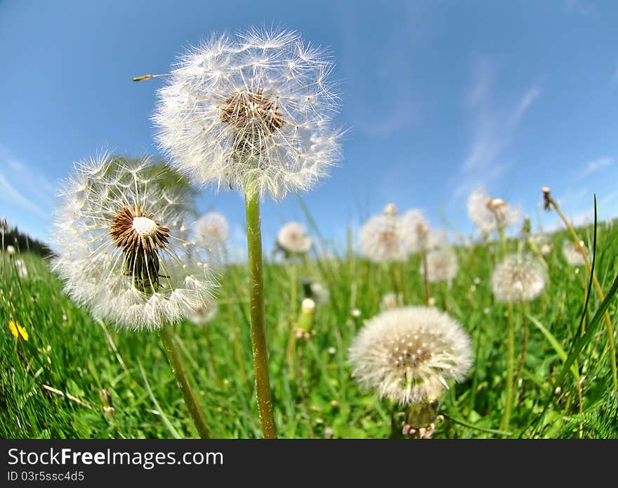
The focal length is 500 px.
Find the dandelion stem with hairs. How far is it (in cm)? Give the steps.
Pixel: (258, 313)
Edge pixels: (249, 186), (266, 437)
Size in the image = sqrt((266 - 249)^2 + (437 - 186)^2) = 252 px
Real size: about 6.4 cm
Distance from the camera = focal length * real size / size in the image = 500 * 6.4 / 252 = 12.7 cm
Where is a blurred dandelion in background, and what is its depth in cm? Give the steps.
Pixel: (411, 354)
Edge pixels: (349, 358), (471, 350)
Size in the image = sqrt((471 - 349)^2 + (358 - 350)^2) = 122 px
Real size: about 4.2 cm
Distance from the camera = focal length * real size / size in the image = 500 * 4.2 / 122 = 17.2 cm
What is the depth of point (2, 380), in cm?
12.5
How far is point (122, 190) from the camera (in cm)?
13.7
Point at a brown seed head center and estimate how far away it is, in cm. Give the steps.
Pixel: (252, 112)
Edge pixels: (222, 107), (284, 119)
Size in the image = sqrt((284 - 222)^2 + (119 - 107)^2) = 63 px
Real size: about 1.7 cm
Distance from the camera = focal length * real size / size in the image = 500 * 1.7 / 63 = 13.5 cm
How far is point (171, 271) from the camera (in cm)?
13.4
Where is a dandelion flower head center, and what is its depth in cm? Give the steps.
Pixel: (140, 245)
Edge pixels: (131, 207), (149, 290)
Size in the image = sqrt((149 - 131)^2 + (290 - 207)^2) = 85 px
Real size: about 2.2 cm
Distance from the camera = focal length * real size / size in the image = 500 * 2.2 / 85 = 12.9 cm
